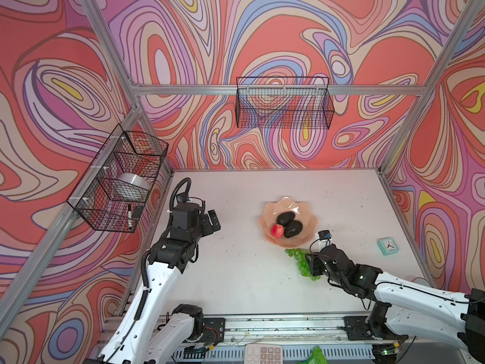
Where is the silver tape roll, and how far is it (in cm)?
(136, 179), 75.2 cm
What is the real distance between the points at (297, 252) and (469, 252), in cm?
57.1
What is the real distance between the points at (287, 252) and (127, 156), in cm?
68.9
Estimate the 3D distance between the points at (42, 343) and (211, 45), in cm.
101.4
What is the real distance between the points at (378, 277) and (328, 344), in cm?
32.8
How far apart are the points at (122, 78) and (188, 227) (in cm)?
69.7
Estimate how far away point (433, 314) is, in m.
0.48
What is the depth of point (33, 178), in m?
0.54
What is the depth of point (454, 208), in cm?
80.1
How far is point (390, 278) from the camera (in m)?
0.56
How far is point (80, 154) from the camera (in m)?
0.68
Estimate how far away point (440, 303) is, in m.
0.47
